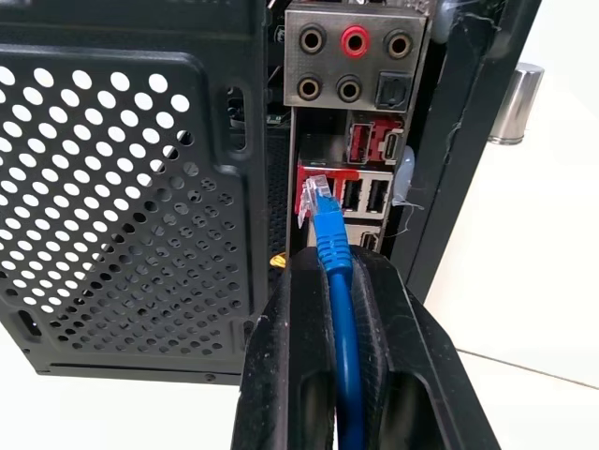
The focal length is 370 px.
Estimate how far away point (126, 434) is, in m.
0.175
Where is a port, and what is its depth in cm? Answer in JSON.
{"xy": [379, 187], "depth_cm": 13.0}
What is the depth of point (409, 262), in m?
0.149
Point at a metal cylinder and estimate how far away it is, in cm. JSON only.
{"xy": [510, 121], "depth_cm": 39.7}
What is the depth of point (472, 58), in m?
0.104
